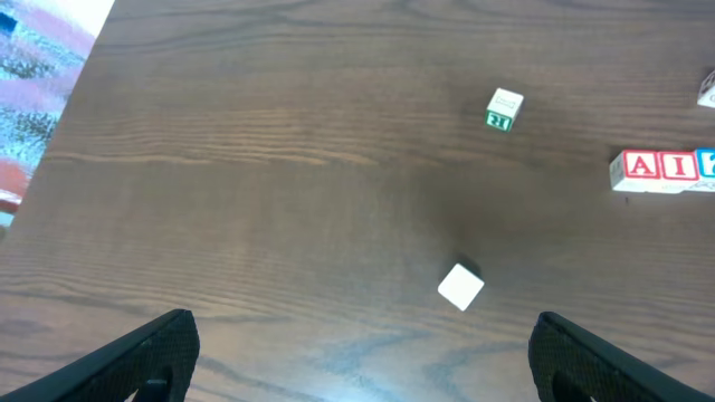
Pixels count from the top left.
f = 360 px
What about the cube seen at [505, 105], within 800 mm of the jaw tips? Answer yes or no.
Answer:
yes
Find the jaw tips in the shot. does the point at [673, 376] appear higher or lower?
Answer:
lower
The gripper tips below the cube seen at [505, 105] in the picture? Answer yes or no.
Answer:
yes
